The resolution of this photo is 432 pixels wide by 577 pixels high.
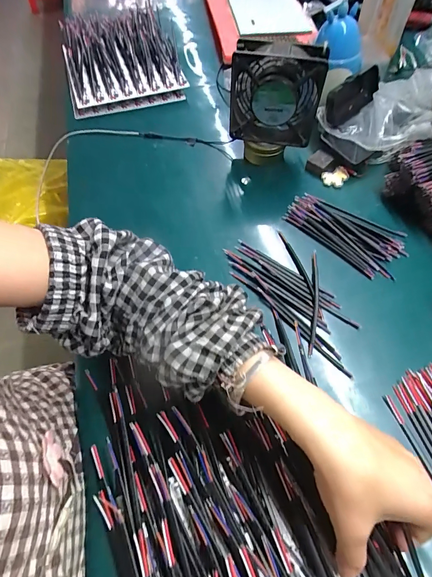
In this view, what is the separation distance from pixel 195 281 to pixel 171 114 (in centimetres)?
45.1

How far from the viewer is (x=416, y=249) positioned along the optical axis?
1.417 feet

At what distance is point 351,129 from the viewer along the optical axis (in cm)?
49.5

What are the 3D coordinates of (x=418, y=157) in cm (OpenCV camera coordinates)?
(25.5, -16.5, 42.1)

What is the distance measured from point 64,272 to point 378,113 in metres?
0.488

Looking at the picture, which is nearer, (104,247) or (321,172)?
(104,247)

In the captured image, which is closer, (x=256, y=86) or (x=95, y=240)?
(x=95, y=240)

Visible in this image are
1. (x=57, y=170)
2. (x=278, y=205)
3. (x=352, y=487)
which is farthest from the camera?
(x=57, y=170)

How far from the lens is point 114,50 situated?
68.3cm

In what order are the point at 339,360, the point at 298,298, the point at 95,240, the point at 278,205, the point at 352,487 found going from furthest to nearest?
the point at 278,205
the point at 298,298
the point at 339,360
the point at 95,240
the point at 352,487

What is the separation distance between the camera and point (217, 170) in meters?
0.532

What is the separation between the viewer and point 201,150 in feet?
1.807

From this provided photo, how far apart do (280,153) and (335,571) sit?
0.493m

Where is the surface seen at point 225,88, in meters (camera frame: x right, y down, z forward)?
(0.018, -0.360, 0.603)

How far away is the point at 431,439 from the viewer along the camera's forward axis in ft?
1.049

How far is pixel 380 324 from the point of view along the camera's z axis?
390mm

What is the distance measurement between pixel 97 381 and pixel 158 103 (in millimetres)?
512

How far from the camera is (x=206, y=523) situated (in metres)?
0.270

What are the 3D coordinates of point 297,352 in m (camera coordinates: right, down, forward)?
(0.090, 0.071, 0.371)

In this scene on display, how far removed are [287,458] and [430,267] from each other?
0.973 feet

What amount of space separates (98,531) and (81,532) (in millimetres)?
17

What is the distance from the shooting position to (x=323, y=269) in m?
0.417

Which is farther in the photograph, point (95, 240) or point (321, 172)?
point (321, 172)
